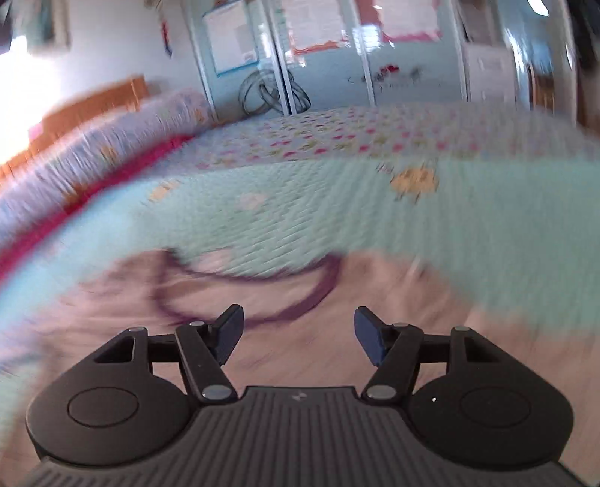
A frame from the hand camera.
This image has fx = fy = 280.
**Question:** Please tell me the depth of the point at (247, 371) as seen from the camera.
**Answer:** Roughly 20.0 cm from the viewpoint.

**Question:** Does the point at (391, 303) or the point at (509, 136) sit farther from the camera?
**Answer:** I'd go with the point at (509, 136).

**Question:** Estimate depth: the point at (169, 353).
**Answer:** I'd say 7.9 cm.

